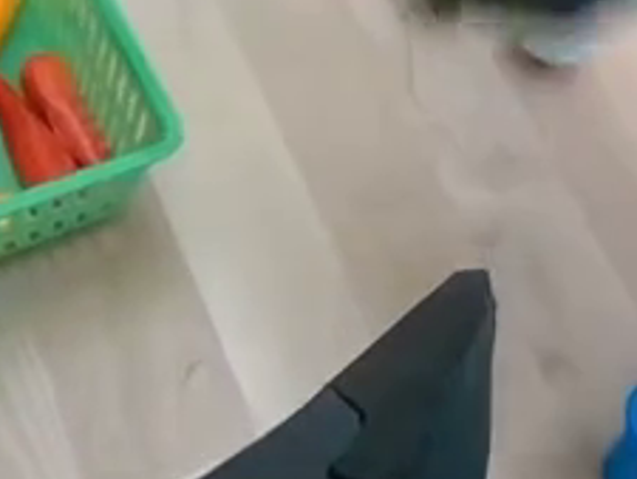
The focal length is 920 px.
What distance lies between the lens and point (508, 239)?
0.329 m

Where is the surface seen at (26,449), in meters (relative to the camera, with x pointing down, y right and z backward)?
(0.057, -0.078, -0.283)

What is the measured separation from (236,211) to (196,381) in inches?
2.28

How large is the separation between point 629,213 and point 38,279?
0.675ft

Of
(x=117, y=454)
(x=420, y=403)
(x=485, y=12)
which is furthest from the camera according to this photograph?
(x=117, y=454)

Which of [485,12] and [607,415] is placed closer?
[485,12]

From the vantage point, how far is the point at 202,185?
32.2cm

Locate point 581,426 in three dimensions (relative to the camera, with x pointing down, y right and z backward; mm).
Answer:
(63, 88, -305)

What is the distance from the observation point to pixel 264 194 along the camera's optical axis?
324 mm

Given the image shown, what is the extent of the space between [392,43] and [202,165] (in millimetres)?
90

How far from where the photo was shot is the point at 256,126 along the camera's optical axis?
334 millimetres

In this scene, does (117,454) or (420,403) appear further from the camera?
(117,454)

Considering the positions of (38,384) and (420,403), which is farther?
(38,384)

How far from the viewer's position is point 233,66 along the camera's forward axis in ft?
1.123

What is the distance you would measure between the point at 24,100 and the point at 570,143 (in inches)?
7.62

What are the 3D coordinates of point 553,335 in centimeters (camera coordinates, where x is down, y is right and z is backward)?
(3.4, 8.2, -31.7)

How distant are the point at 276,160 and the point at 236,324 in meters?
0.060

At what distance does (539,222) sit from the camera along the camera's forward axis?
1.096 feet

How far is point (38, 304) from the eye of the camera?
29.9 centimetres

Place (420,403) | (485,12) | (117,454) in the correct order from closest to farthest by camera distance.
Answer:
(420,403), (485,12), (117,454)

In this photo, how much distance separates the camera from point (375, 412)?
0.072 metres

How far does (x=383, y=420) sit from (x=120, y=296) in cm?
24.1

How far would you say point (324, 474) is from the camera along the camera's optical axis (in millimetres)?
63
